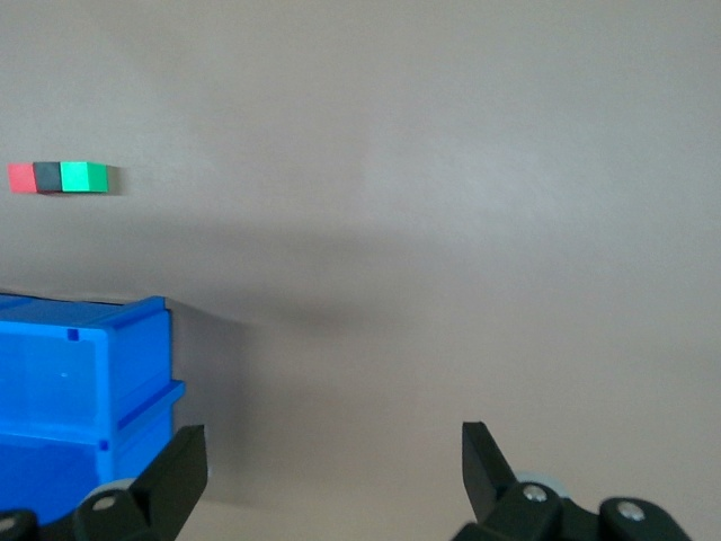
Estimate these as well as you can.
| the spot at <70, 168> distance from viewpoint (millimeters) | 525 |
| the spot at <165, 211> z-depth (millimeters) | 557 |
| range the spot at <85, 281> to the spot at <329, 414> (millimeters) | 377 |
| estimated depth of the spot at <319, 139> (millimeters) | 515 |
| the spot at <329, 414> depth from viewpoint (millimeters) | 572 |
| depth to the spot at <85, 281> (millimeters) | 588 |
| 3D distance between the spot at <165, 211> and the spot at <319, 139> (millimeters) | 221 |
